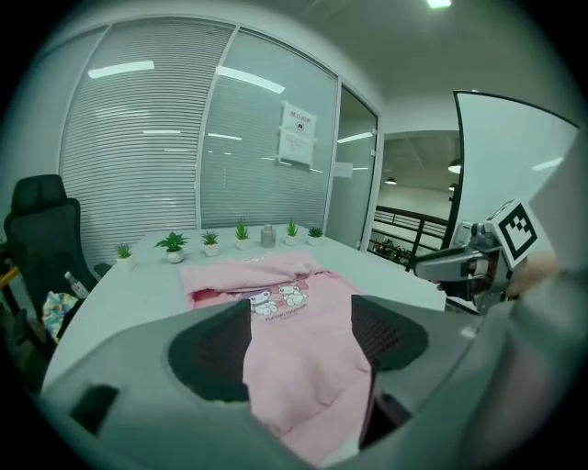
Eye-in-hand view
<question>Depth of the spot at pixel (337, 305) from the viewer?</question>
<answer>Around 29.4 cm.</answer>
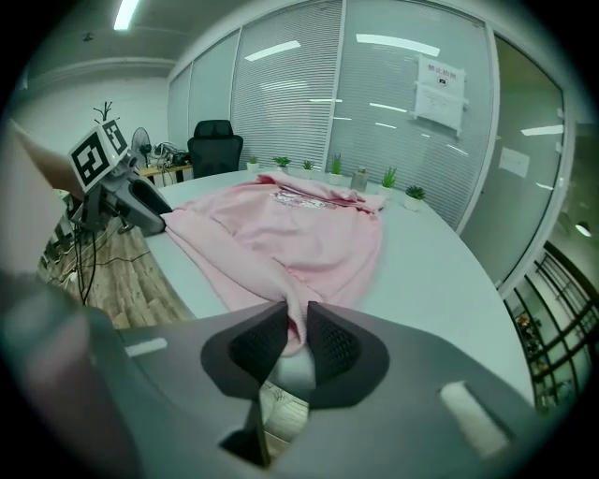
<question>Depth of the spot at pixel (192, 254) from the viewer?</question>
<answer>Around 14.8 cm.</answer>
